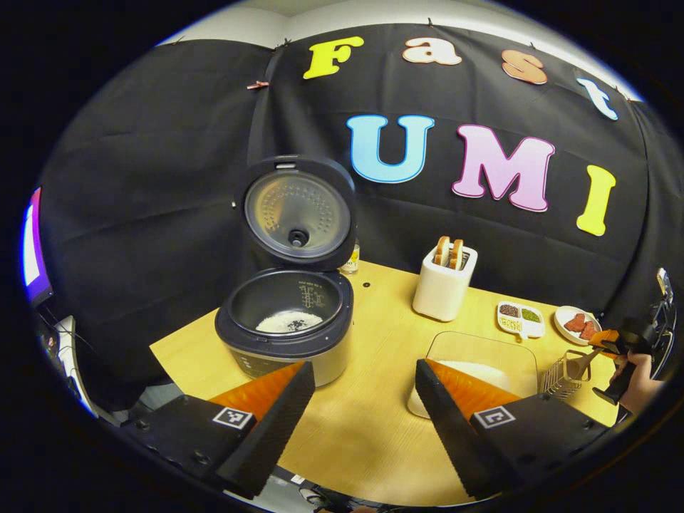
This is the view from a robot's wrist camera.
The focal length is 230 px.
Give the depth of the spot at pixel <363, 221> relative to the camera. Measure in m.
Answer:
About 0.877m
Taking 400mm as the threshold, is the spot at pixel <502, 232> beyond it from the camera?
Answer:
Yes
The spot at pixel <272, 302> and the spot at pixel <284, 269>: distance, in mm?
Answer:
About 86mm
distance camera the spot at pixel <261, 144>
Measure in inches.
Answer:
About 37.5in
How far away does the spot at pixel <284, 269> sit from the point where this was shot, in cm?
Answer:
About 47.8cm
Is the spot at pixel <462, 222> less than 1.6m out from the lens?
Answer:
Yes
